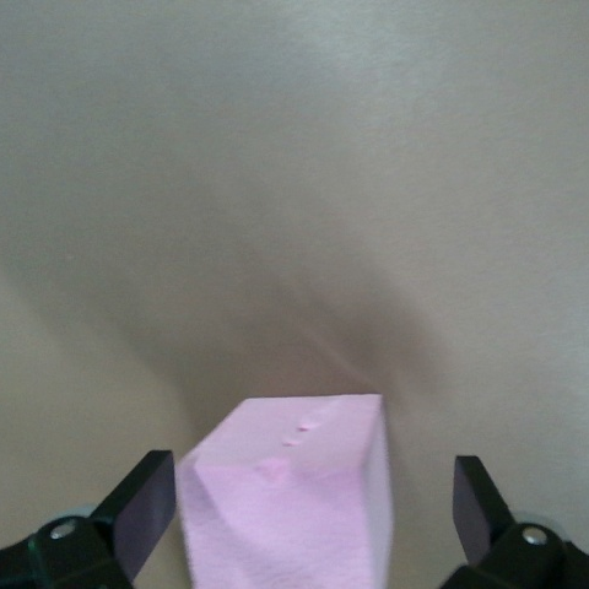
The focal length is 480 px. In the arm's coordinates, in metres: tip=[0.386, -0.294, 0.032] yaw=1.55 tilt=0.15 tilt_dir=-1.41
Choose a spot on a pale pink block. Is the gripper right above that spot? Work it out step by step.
Pale pink block: pixel (285, 487)
Spot straight below the gripper: (315, 479)
Error right in the image ≈ -0.005 m
Error up in the image ≈ 0.008 m
Image right, in the arm's axes = (cos(yaw), sin(yaw)) = (cos(1.55), sin(1.55)) = (0.021, 1.000)
Image up, in the arm's axes = (-sin(yaw), cos(yaw)) = (-1.000, 0.021)
Move = error right × image right + error up × image up = -0.005 × (0.021, 1.000) + 0.008 × (-1.000, 0.021) = (-0.008, -0.005) m
New position = tip + move = (0.386, -0.294) + (-0.008, -0.005) = (0.378, -0.299) m
Distance to move = √((-0.008)² + (-0.005)²) = 0.009 m
Lined up (within 0.02 m)? 0.009 < 0.02, so yes
